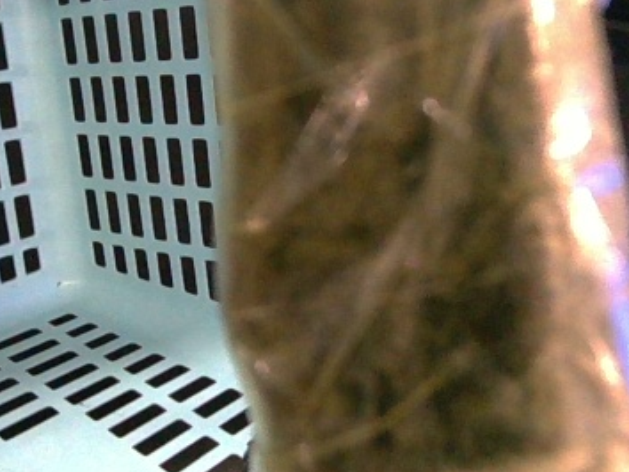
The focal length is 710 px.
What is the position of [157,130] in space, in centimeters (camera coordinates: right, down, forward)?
(-7.3, -4.9, 32.2)

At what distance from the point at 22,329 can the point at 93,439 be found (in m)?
0.097

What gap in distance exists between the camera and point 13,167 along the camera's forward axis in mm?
346

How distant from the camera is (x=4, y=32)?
33.0 centimetres

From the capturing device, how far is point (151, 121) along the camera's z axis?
1.058ft

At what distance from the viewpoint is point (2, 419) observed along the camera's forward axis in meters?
0.282

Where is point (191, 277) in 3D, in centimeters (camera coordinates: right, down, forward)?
(-6.0, 2.0, 34.1)

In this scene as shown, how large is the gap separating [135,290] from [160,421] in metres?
0.093

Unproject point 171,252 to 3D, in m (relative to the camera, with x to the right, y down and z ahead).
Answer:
(-0.070, 0.008, 0.342)

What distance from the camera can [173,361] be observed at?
0.314m

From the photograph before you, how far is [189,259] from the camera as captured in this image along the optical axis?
13.27 inches

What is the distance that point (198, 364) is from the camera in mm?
310

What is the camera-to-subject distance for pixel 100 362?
1.033ft

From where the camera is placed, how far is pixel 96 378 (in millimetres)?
306
